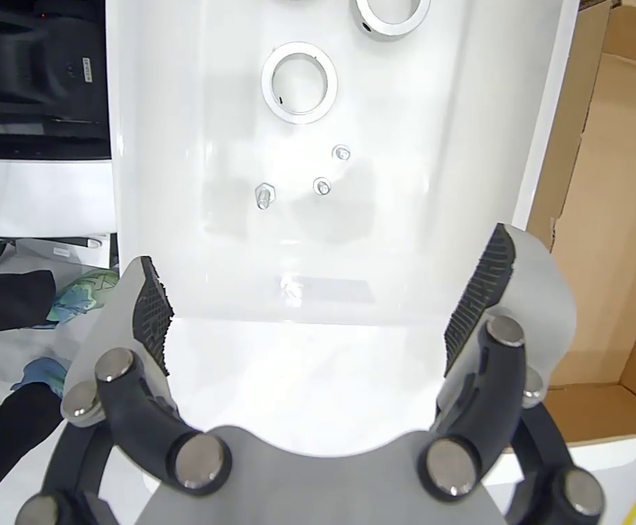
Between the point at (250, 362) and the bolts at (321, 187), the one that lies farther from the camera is the point at (250, 362).
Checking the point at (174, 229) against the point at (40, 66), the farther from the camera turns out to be the point at (40, 66).
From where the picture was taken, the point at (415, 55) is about 216 mm away.
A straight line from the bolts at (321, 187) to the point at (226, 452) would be 202 mm long.
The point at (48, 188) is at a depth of 531 mm.
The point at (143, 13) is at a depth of 196 mm.
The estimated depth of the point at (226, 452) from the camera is 61 mm.
